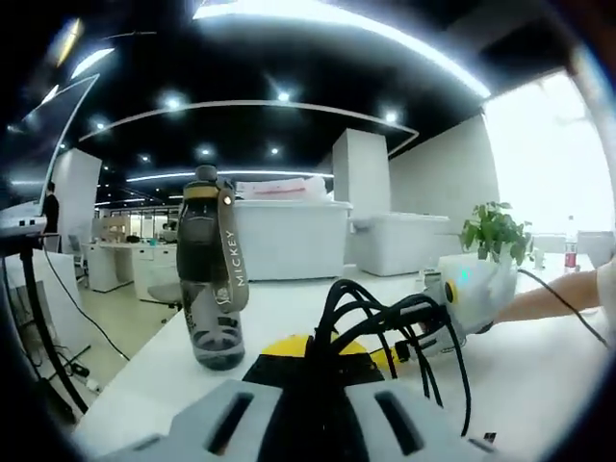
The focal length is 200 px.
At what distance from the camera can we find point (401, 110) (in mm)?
2556

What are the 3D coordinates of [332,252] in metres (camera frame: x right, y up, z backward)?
(0.062, -0.066, -0.725)

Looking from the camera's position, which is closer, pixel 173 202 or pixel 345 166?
pixel 345 166

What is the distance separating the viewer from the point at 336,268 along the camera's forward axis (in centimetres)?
73.6

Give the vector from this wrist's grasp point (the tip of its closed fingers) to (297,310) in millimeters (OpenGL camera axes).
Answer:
(-36, -117, -300)

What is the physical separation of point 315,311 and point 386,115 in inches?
131.65

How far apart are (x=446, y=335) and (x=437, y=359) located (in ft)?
0.203

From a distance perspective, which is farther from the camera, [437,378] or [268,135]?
[268,135]

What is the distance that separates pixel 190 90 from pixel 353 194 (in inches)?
116.76

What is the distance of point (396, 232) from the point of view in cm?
72.6

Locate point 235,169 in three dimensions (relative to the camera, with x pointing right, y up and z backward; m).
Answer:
(-2.037, 1.642, -4.723)

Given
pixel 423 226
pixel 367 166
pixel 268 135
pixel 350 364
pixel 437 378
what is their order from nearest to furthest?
pixel 350 364, pixel 437 378, pixel 423 226, pixel 367 166, pixel 268 135

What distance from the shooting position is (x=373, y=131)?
3309 mm

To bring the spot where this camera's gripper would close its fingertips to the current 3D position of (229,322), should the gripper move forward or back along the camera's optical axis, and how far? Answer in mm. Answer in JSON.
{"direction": "forward", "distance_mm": 85}

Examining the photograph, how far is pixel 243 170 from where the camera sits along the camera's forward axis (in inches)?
187.95

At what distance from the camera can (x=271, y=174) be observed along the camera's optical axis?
5.112 m

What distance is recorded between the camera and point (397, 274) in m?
0.767

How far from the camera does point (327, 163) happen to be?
4.711m

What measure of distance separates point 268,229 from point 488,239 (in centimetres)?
96.7

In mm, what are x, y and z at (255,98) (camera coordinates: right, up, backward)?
(-886, 2014, -2436)

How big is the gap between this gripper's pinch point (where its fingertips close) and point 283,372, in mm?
60

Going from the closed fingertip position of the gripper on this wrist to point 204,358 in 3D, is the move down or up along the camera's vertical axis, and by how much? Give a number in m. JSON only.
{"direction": "down", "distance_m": 0.099}

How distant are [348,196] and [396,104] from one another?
65.79 inches

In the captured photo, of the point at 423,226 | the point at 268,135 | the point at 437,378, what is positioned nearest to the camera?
the point at 437,378

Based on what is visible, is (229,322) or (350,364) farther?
(229,322)

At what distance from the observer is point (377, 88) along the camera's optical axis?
7.127 ft

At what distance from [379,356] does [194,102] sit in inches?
138.54
